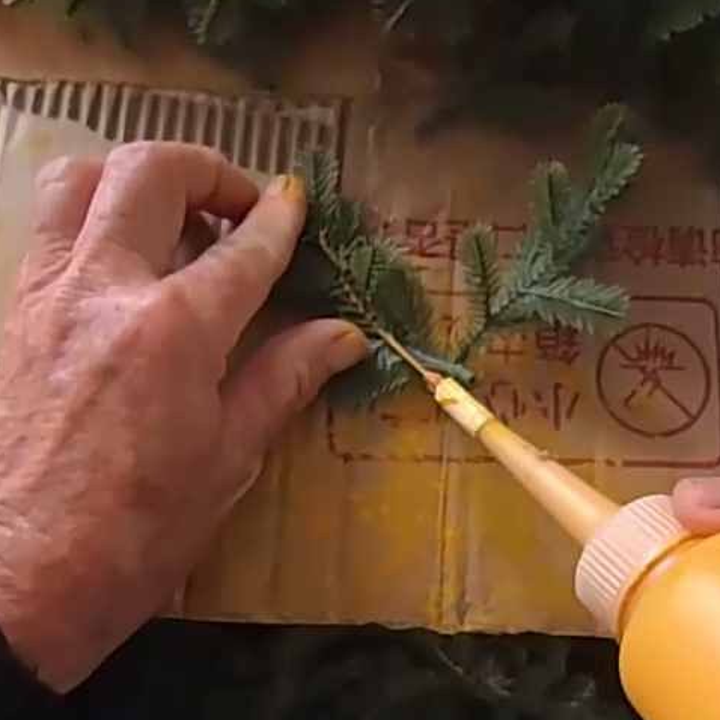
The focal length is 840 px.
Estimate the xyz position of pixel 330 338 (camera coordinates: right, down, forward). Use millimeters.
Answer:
(-8, -6, 246)

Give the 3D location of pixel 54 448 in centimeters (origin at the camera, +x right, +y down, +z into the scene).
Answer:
(-7.1, 2.1, 19.9)

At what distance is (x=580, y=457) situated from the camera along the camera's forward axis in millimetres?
251

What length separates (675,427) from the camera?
0.831 feet

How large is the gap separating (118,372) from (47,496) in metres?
0.033

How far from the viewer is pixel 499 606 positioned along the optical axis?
23.9cm

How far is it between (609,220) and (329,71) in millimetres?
106

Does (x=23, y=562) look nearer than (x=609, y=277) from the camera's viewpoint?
Yes

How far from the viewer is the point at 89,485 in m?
0.197

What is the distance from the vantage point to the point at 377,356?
26.0 cm

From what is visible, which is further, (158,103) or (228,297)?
(158,103)

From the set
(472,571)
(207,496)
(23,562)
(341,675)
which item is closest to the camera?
(23,562)

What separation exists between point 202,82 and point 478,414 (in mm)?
155

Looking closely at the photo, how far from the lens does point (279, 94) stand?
29.0cm

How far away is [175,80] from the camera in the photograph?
0.297m

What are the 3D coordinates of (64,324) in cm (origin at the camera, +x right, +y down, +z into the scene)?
(-7.1, -0.8, 20.8)

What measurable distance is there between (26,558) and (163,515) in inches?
1.23

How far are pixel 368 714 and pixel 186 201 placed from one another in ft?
0.713

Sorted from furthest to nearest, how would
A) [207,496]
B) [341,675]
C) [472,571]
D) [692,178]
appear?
[341,675] > [692,178] > [472,571] > [207,496]

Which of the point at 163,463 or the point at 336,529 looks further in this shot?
the point at 336,529

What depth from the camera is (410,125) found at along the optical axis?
0.920 feet

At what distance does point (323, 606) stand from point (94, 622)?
69 mm

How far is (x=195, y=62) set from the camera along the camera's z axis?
0.297 metres
